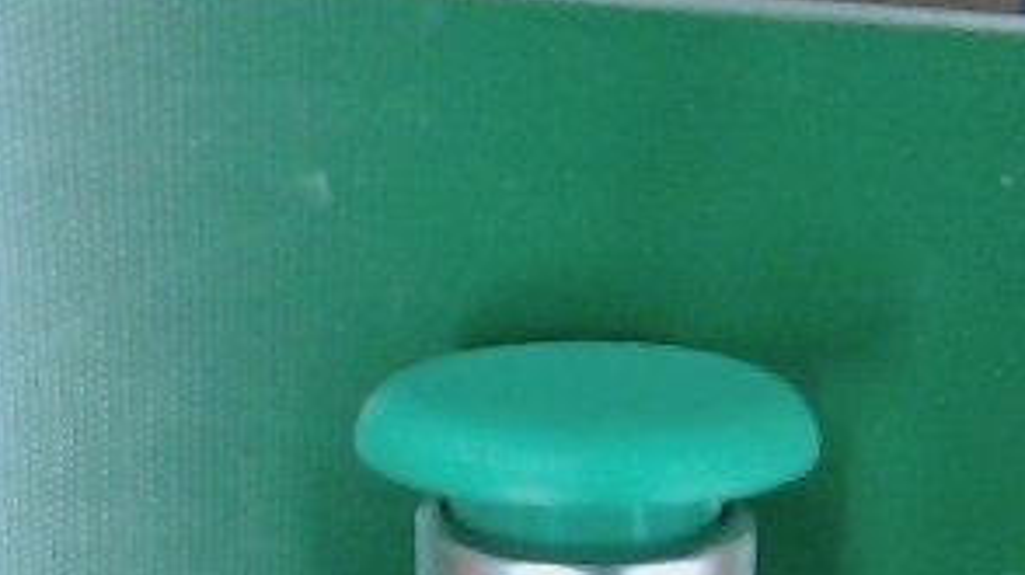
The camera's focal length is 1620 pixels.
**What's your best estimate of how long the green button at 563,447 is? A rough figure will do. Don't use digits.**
Four centimetres

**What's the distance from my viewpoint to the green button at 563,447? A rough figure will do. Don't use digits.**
Thirteen centimetres

